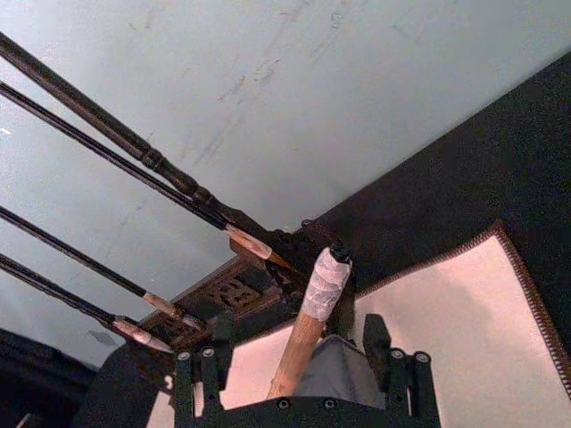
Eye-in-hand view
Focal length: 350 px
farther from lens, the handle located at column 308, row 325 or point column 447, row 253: point column 447, row 253
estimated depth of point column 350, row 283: 12in
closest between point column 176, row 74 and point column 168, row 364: point column 176, row 74
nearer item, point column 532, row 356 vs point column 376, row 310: point column 532, row 356
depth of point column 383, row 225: 13in
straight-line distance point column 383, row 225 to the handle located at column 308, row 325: 8in
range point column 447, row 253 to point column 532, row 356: 4in
